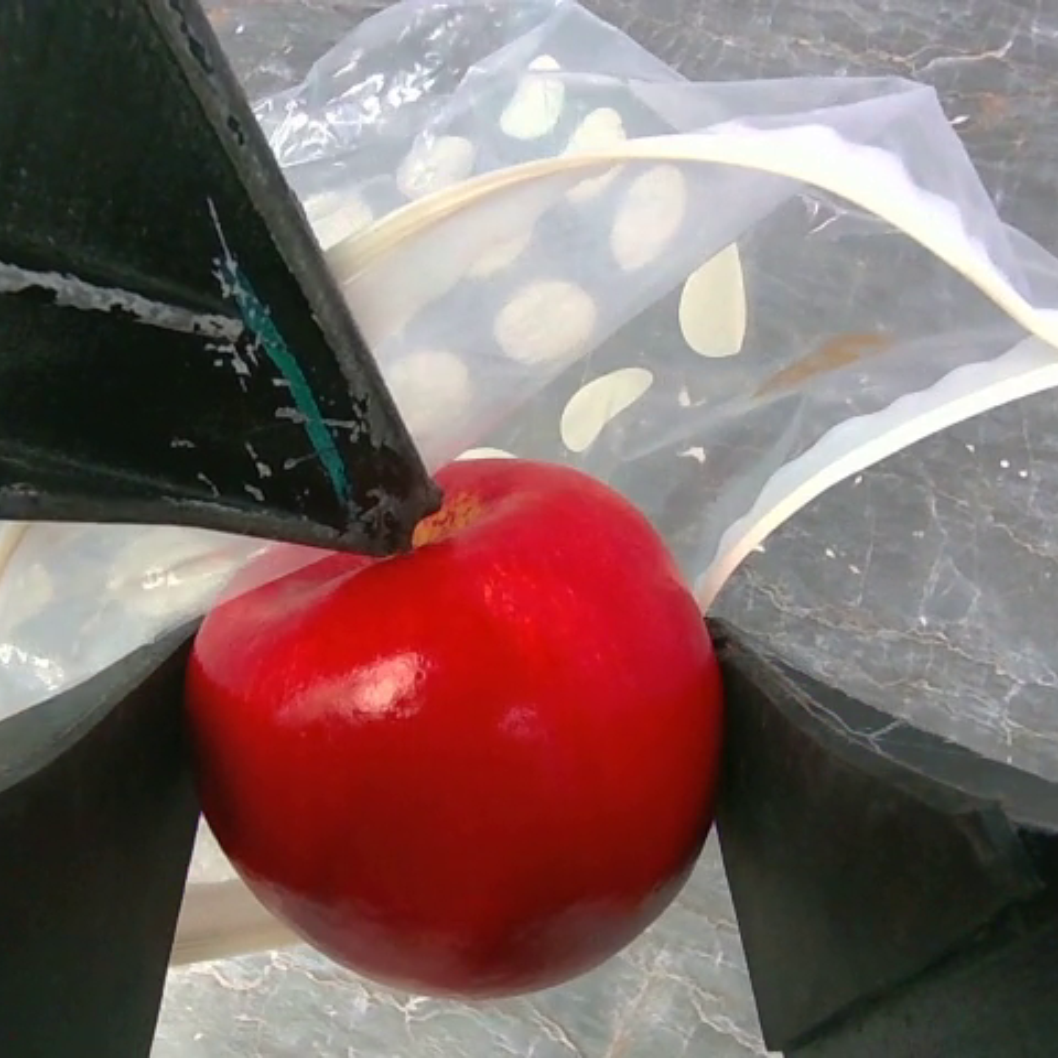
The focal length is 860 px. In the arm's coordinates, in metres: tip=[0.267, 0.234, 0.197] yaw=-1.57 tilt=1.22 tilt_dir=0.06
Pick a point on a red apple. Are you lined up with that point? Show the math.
Red apple: pixel (459, 737)
Going straight down, the gripper lands at: (456, 628)
Error right in the image ≈ 0.007 m
Error up in the image ≈ -0.023 m
Image right, in the arm's axes = (cos(yaw), sin(yaw)) = (cos(-1.57), sin(-1.57)) = (0.001, -1.000)
Image up, in the arm's axes = (-sin(yaw), cos(yaw)) = (1.000, 0.001)
Move = error right × image right + error up × image up = 0.007 × (0.001, -1.000) + (-0.023) × (1.000, 0.001) = (-0.023, -0.007) m
Goal = tip + move = (0.267, 0.234) + (-0.023, -0.007) = (0.244, 0.227) m
Distance to move = √((-0.023)² + (-0.007)²) = 0.024 m
Lined up (within 0.02 m)? 0.024 ≥ 0.02, so no
